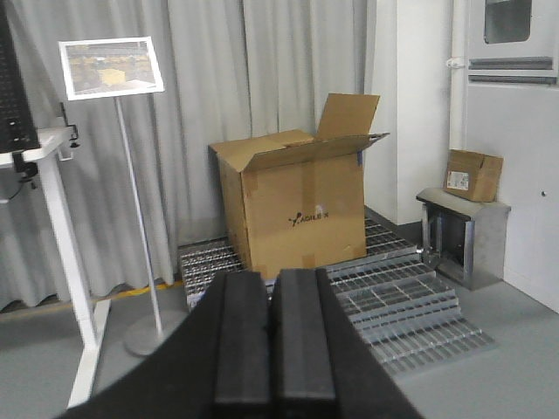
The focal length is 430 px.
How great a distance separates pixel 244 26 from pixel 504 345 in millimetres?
1685

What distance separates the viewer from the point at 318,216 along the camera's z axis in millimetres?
1654

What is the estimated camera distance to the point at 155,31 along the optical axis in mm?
1880

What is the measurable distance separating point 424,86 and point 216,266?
1.333 metres

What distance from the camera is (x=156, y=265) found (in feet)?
6.785

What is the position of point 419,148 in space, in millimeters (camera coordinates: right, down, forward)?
(773, -210, 2225)

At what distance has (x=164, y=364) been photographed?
0.076 m

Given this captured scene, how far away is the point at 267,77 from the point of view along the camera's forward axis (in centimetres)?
210.0

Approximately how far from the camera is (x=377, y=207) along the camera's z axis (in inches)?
97.93

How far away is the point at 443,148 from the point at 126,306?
1.743 meters

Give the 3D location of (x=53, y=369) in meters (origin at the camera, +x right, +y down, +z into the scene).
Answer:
(-0.792, 0.662, 1.587)

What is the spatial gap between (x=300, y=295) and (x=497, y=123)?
197.3 cm

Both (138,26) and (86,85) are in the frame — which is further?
(138,26)

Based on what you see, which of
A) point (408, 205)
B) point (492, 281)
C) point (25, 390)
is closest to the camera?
point (25, 390)

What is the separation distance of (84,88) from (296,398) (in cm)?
146.2

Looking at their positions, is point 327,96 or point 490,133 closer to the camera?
point 490,133

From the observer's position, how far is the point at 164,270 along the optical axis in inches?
81.51

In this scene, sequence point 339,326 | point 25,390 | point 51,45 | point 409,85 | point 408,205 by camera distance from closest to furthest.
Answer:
point 339,326 < point 25,390 < point 51,45 < point 409,85 < point 408,205

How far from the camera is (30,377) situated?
61.29 inches

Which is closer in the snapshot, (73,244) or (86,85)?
(86,85)

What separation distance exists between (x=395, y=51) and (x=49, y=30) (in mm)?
1528

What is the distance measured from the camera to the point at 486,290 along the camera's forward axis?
185.5 cm

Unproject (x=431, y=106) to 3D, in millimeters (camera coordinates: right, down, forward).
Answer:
(810, -420, 2169)
